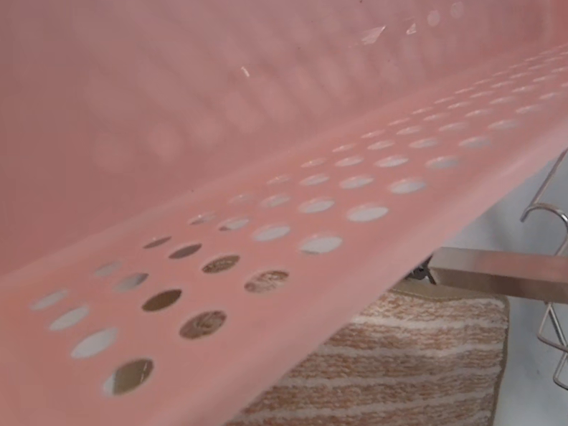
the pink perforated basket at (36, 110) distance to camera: 115 mm
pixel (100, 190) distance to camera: 128 mm
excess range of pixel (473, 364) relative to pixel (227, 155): 111 mm
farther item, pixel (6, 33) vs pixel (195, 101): pixel (195, 101)
